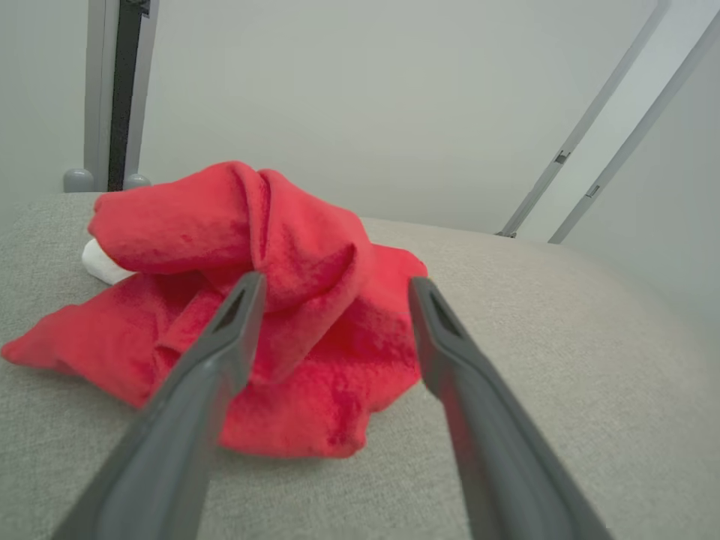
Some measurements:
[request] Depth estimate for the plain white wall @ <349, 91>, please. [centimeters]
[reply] I'd say 66.3 cm.
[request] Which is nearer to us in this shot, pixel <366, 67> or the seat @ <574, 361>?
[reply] The seat @ <574, 361>.
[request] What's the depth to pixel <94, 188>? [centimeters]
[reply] Roughly 54.5 cm from the viewpoint.
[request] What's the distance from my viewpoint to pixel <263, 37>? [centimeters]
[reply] I'd estimate 53.5 cm.
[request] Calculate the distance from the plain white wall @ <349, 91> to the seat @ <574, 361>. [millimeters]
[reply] Straight line: 559 mm.
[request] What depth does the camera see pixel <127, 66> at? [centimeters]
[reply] Roughly 47.4 cm from the viewpoint.
